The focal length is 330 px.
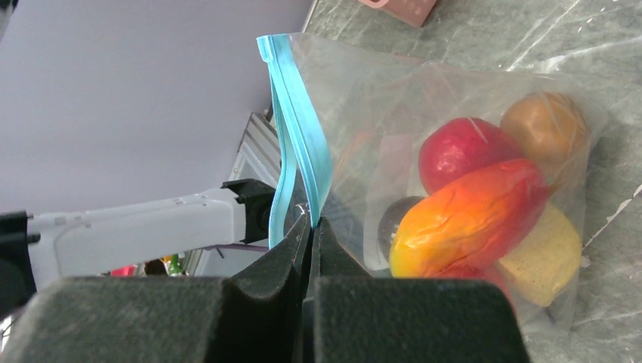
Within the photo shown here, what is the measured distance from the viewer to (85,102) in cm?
52.0

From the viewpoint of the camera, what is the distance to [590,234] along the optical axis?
0.271 meters

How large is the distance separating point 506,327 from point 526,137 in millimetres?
261

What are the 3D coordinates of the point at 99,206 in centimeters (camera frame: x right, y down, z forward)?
(-44.3, 5.2, 63.4)

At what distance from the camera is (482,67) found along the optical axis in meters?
0.345

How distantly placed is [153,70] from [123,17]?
0.086 metres

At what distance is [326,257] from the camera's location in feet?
0.305

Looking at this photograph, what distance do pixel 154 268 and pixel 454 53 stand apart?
98.4 centimetres

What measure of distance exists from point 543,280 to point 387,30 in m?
0.352

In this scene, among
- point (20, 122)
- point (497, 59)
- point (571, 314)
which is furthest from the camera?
point (20, 122)

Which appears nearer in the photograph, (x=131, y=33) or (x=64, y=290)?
(x=64, y=290)

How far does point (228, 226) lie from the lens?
38.5 cm

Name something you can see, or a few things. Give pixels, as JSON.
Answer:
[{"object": "teal zipper", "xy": [299, 128]}]

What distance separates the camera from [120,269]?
338 mm

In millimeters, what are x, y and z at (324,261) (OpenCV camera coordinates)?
(-1, 22, 90)

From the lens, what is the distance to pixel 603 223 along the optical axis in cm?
26.5

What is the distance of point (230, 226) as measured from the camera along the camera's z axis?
38.7 cm

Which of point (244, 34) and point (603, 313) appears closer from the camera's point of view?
point (603, 313)
